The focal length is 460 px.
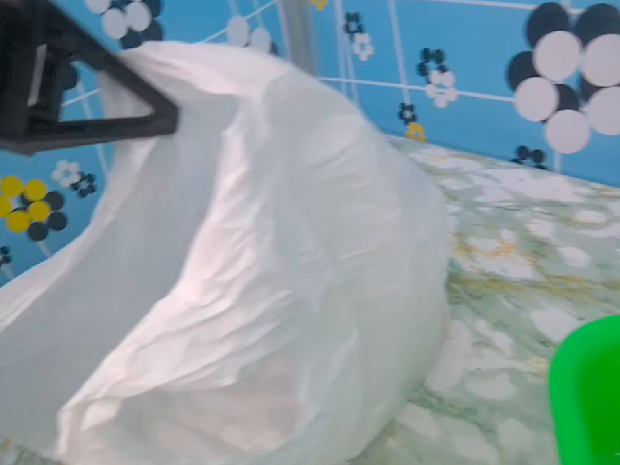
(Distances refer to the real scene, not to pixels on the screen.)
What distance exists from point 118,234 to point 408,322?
0.201 m

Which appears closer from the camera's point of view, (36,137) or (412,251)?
(36,137)

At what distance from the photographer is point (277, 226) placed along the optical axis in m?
0.186

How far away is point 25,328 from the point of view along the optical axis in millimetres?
240

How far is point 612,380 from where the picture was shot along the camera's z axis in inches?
11.58

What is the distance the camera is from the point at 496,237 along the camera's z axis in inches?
20.61

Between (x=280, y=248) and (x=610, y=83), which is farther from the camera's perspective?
(x=610, y=83)

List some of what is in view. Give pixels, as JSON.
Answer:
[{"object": "bright green plastic mesh basket", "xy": [561, 387]}]

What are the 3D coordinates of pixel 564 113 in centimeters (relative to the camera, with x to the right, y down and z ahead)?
(32.9, -14.3, 60.5)

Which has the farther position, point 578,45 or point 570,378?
point 578,45

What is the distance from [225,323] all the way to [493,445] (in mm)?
273

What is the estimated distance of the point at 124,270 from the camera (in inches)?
10.47

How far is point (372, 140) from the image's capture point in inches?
11.32

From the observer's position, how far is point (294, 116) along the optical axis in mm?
243

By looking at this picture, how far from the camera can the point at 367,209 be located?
11.17 inches

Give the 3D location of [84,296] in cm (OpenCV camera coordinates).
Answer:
(-12.8, 3.5, 25.5)

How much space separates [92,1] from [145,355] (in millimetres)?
609

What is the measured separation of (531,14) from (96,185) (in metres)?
0.634
